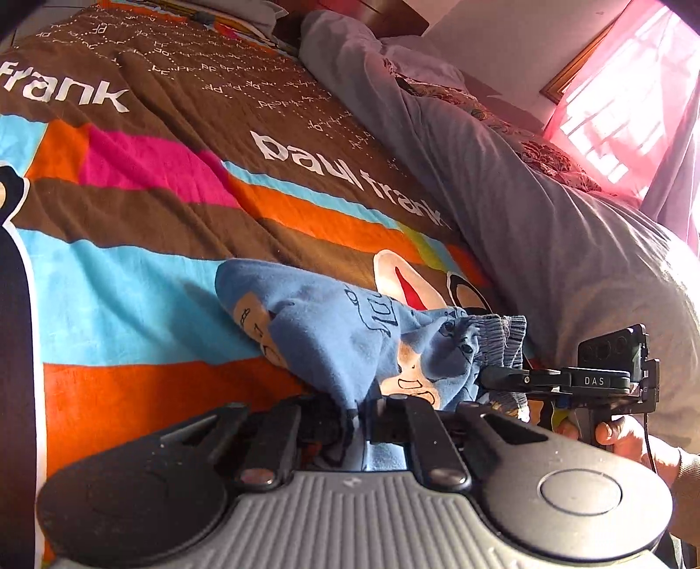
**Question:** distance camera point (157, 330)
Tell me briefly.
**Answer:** The z-distance from the camera to point (157, 330) is 0.155 metres.

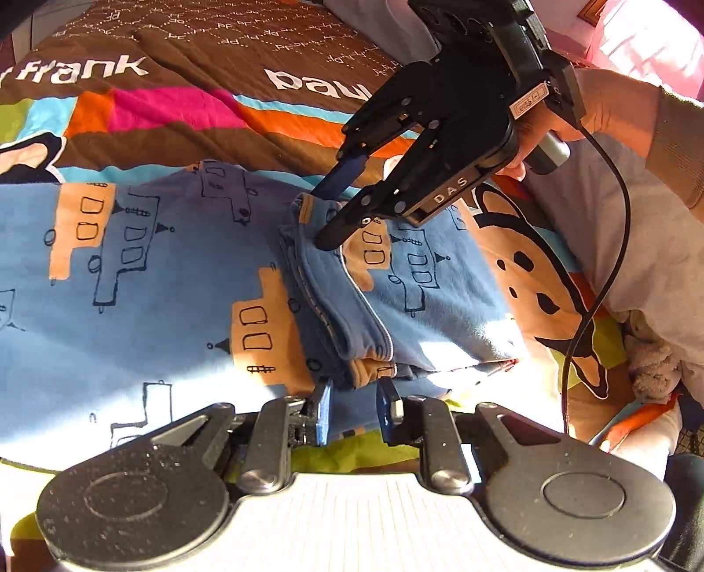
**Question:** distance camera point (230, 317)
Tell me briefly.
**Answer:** The z-distance from the camera to point (230, 317) is 0.173 metres.

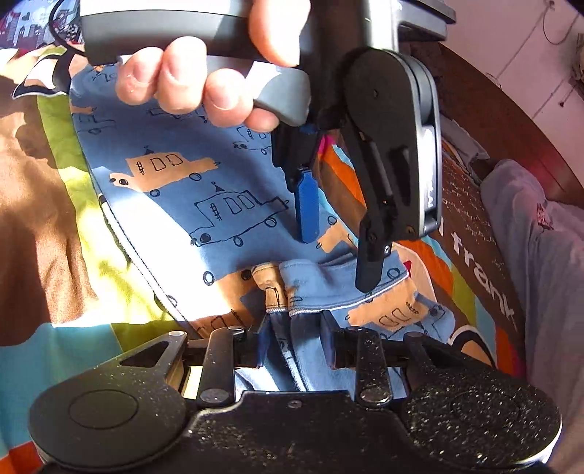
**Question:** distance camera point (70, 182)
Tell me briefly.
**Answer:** The z-distance from the camera to point (70, 182) is 0.131 metres.

